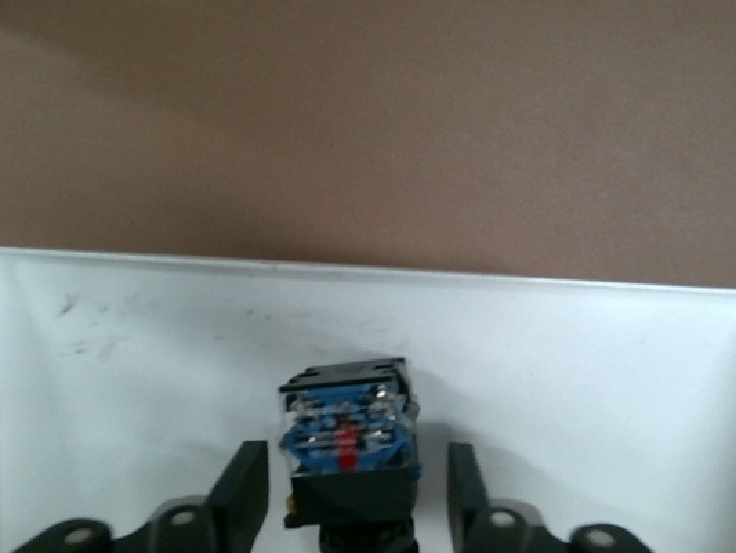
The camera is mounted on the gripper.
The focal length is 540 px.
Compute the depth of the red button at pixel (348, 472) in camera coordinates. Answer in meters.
0.155 m

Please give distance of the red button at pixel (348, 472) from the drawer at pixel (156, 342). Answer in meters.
0.110 m

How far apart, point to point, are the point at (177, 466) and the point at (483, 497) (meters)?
0.150 m

